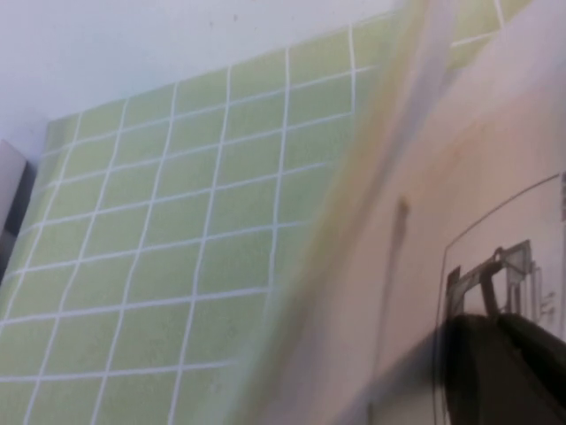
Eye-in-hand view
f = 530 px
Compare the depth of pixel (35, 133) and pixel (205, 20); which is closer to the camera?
pixel (205, 20)
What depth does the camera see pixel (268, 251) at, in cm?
32.2cm
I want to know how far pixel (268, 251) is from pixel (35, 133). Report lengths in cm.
29.2cm
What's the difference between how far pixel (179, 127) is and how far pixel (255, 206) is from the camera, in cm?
8.0cm
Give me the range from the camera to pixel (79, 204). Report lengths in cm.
41.5cm
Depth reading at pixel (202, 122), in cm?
41.9cm
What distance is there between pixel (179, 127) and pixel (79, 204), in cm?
9.9cm
